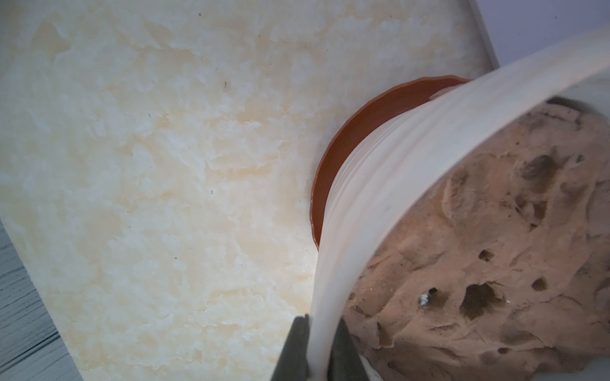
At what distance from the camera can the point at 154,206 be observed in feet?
0.781

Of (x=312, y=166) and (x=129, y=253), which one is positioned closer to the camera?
(x=312, y=166)

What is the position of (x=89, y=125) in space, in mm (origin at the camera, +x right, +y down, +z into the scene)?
(-226, -69, 218)

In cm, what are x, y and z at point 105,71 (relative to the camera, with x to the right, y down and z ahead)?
(-19.5, -11.2, 20.3)

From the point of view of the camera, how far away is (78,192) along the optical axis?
0.240 metres

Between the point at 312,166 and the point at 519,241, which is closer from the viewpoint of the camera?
the point at 519,241

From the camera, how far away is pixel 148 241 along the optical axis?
0.251 meters

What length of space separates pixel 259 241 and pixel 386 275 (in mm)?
161

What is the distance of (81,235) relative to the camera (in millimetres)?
256

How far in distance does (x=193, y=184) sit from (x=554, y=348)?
0.954 feet

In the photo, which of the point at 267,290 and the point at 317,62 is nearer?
the point at 317,62

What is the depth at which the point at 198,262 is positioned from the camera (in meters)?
0.255

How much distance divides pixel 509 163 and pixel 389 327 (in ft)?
0.320

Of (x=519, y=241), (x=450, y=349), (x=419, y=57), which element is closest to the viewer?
(x=519, y=241)

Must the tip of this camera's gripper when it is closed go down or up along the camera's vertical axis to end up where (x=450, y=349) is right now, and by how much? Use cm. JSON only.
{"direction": "down", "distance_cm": 3.2}

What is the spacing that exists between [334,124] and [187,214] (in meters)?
0.184

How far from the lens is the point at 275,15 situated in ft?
0.594

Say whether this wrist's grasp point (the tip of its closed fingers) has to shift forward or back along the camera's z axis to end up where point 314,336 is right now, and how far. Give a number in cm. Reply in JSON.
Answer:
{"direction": "back", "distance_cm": 2.7}

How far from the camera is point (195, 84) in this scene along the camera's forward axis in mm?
200

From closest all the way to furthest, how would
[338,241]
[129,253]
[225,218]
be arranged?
[338,241]
[225,218]
[129,253]

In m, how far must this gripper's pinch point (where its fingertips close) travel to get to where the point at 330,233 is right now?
0.038

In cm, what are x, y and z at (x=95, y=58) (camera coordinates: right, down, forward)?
(-20.2, -12.3, 20.1)

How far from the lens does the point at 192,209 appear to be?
0.773 ft

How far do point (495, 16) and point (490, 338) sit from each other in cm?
21.8

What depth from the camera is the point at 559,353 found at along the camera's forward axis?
10.7 centimetres

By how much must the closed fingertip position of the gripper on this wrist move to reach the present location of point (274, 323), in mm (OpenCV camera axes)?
(-47, 100, 178)

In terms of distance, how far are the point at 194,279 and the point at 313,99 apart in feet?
0.785
